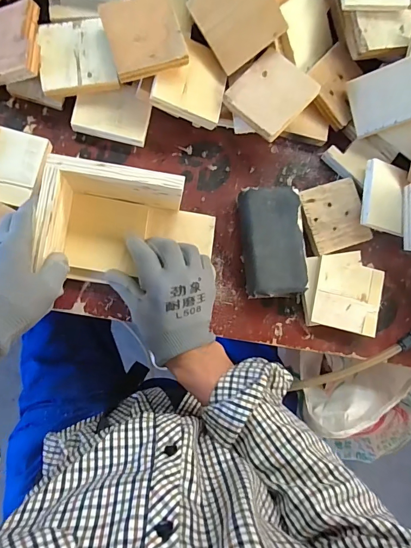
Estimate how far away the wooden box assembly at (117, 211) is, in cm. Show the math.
Opposite edges: (34, 211), (213, 242)
Actual span ≈ 20.7 cm
Span in pixels = √((213 - 34)² + (242 - 211)²) = 182 px
Focal length ≈ 380 px
Distance from the camera = focal length · actual span / span in pixels = 380 · 20.7 / 182 = 43.2 cm
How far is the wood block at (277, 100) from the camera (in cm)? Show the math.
Opposite edges: (296, 66), (243, 122)
Actual span ≈ 9.5 cm
Span in pixels = √((296 - 243)² + (122 - 66)²) = 77 px
Distance from the camera = focal length · actual span / span in pixels = 380 · 9.5 / 77 = 46.9 cm
